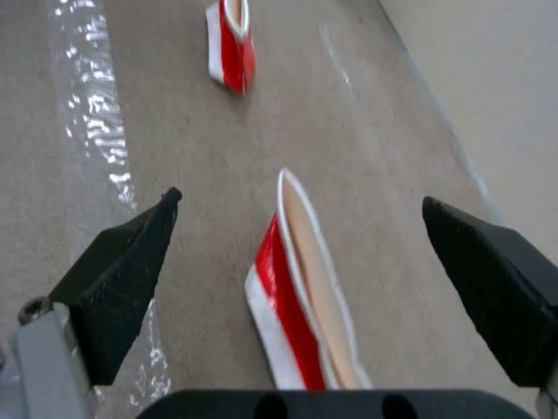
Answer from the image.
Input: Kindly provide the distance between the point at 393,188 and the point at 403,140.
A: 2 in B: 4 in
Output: B: 4 in
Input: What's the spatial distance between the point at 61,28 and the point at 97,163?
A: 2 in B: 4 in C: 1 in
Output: B: 4 in
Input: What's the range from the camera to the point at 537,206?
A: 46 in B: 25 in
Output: B: 25 in
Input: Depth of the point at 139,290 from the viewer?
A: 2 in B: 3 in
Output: B: 3 in
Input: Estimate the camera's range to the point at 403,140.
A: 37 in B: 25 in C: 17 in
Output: C: 17 in
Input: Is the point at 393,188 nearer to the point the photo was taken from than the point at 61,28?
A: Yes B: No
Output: B: No
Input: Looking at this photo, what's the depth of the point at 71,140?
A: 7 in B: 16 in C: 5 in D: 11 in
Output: A: 7 in
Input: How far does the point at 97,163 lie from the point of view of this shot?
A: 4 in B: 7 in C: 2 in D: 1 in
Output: B: 7 in
